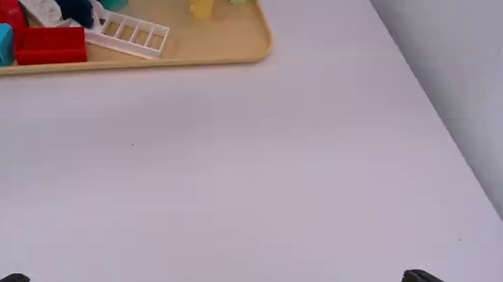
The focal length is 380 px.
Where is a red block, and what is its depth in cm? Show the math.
Position in the image: (39, 46)
Edges: (15, 46), (84, 43)
Span in pixels = sqrt((84 - 15)^2 + (46 - 43)^2) = 69 px
True span ≈ 6.2 cm
Distance = focal length * true span / span in pixels = 380 * 6.2 / 69 = 34.1 cm
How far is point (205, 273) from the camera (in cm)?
30.4
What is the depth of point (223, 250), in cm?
31.6
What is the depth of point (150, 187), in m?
0.334
